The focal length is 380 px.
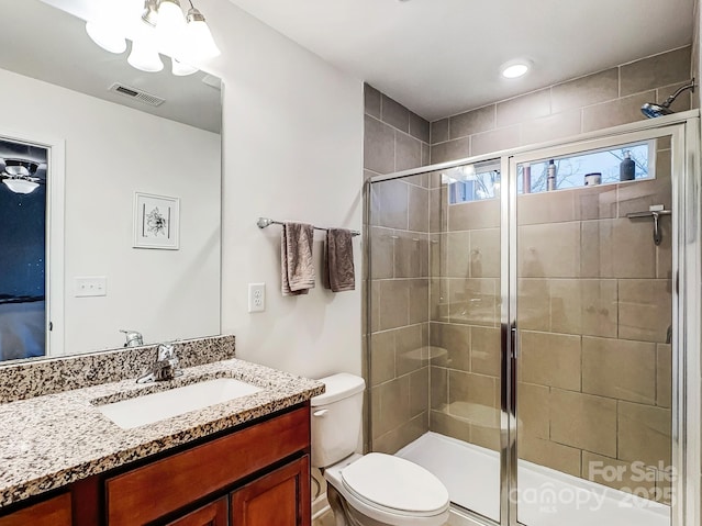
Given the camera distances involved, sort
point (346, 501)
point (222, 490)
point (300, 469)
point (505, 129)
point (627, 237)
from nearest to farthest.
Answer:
point (222, 490), point (300, 469), point (346, 501), point (627, 237), point (505, 129)

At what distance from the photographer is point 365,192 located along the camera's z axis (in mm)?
2320

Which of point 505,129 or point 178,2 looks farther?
point 505,129

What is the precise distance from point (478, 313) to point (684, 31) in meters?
1.70

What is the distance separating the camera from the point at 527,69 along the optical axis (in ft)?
7.07

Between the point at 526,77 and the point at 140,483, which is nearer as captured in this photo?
the point at 140,483

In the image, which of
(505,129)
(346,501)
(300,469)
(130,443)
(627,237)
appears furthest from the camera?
(505,129)

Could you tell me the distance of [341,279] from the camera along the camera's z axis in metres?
2.02

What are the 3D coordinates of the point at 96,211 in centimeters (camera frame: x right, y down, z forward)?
(-85, -17, 129)

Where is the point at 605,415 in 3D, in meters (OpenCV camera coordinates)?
(1.39, 0.83, 2.10)

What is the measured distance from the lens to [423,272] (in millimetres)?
2559

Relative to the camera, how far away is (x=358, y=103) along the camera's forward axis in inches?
89.8

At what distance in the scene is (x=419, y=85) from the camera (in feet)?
7.70

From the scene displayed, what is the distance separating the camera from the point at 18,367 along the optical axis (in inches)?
43.9

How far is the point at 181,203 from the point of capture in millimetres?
1520

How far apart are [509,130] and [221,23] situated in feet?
5.98

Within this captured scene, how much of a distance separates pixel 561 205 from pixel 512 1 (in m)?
1.09

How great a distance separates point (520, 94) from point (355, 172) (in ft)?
3.97

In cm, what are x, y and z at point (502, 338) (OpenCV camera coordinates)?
(78, 39, 197)

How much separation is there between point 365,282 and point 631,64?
1.88 meters

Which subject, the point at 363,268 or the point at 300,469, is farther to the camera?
the point at 363,268

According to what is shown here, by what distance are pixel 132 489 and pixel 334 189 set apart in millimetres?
1613

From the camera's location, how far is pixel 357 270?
2272 millimetres
